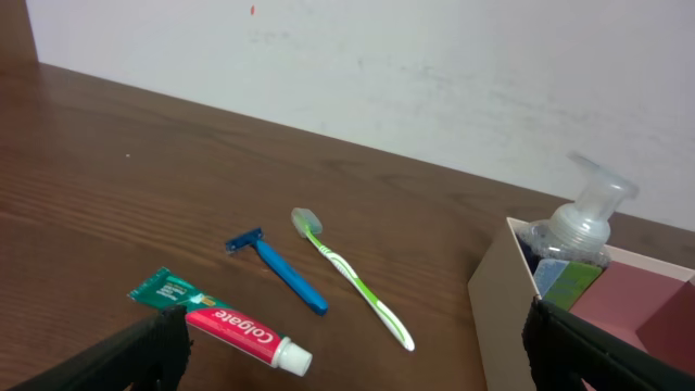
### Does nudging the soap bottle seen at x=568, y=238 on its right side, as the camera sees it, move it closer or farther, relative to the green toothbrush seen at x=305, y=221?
closer

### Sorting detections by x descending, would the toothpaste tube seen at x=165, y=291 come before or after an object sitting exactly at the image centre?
after

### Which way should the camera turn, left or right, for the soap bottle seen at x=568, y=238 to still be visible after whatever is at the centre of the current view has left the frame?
right

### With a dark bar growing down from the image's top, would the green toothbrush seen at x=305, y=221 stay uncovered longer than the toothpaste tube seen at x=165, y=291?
no

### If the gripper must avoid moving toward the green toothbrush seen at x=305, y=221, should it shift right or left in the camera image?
right

